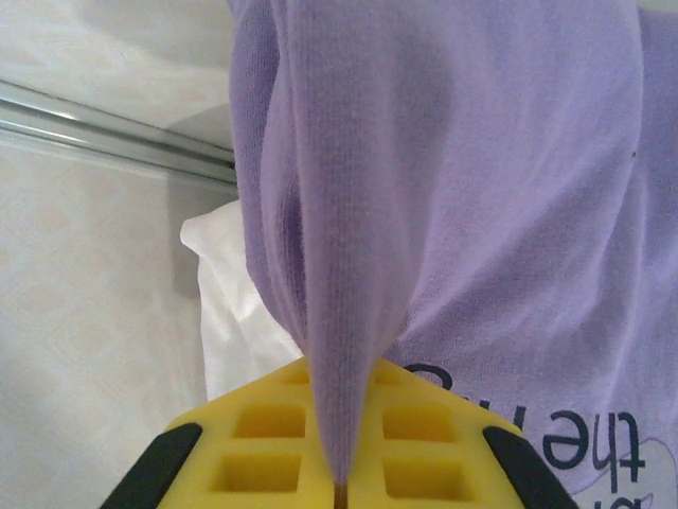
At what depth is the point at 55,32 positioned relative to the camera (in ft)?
0.800

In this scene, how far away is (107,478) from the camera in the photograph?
13.55 inches

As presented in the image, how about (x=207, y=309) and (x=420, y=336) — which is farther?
(x=207, y=309)

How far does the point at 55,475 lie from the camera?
1.047ft

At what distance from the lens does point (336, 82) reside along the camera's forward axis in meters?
0.057

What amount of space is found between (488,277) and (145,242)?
350 millimetres

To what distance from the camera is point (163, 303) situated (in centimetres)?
40.1

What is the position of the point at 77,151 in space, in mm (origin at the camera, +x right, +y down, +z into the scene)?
(-225, -88, 355)

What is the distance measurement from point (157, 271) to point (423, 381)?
1.224 ft

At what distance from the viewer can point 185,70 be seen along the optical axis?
0.940 feet

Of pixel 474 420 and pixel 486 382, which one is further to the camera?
pixel 486 382

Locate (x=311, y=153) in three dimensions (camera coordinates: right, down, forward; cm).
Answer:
(-0.4, -1.4, 5.8)

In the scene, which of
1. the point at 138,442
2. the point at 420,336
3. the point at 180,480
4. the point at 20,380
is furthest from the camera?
the point at 138,442

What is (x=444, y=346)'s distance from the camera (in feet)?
0.431

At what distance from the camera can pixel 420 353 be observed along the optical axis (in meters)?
0.129

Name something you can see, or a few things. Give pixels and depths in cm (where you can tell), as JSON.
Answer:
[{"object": "white shirt", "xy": [228, 306], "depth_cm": 29.8}, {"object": "cloth", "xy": [455, 192]}]

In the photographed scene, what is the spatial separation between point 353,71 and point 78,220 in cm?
37.3

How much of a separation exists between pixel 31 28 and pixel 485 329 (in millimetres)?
295
